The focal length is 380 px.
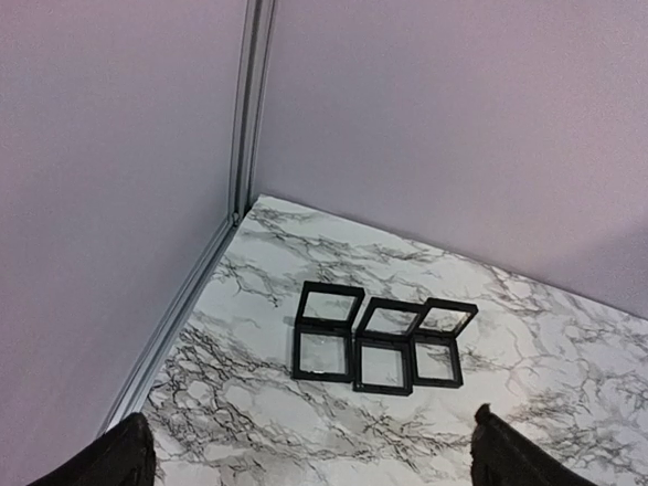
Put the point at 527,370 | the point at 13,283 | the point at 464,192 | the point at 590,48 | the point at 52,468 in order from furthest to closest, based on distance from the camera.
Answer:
the point at 464,192
the point at 527,370
the point at 590,48
the point at 52,468
the point at 13,283

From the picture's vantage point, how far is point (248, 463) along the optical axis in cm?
32.1

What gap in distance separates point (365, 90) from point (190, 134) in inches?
9.34

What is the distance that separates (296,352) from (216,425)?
123 millimetres

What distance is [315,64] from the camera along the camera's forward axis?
464 mm

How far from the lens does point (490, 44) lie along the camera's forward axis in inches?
15.51

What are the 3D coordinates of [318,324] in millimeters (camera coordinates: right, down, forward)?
(-6, 98, 447)

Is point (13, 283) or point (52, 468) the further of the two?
point (52, 468)

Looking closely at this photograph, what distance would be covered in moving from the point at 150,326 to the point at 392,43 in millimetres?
457

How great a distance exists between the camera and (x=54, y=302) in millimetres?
223

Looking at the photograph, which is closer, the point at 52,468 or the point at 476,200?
the point at 52,468

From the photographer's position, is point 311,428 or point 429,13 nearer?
point 311,428

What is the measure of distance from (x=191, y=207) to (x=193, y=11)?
0.242 metres

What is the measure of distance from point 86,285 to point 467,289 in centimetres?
51.1

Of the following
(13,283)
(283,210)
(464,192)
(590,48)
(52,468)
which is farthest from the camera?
(283,210)

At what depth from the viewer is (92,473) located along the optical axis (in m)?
0.059

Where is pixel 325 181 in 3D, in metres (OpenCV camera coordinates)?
(0.002, -0.096, 0.584)

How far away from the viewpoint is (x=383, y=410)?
0.392 meters

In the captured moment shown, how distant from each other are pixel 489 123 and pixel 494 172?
0.258 ft

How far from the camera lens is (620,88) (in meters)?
0.370

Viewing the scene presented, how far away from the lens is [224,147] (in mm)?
517

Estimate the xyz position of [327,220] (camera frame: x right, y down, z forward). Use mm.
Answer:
(5, -36, 603)

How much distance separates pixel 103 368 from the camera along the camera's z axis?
1.033 feet
